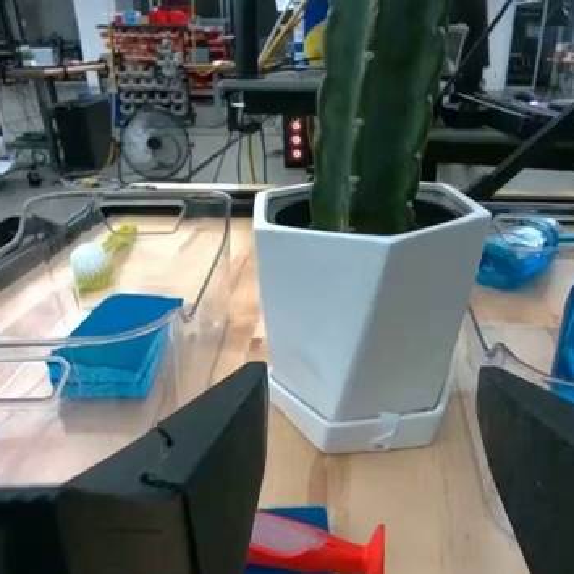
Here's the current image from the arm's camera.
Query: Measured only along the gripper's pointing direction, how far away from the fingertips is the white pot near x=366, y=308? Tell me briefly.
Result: Roughly 16.1 cm ahead of the tips.
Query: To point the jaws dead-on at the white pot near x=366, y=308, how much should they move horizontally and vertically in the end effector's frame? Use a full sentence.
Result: It's 0.8 cm right and 4.6 cm down in the gripper's frame.
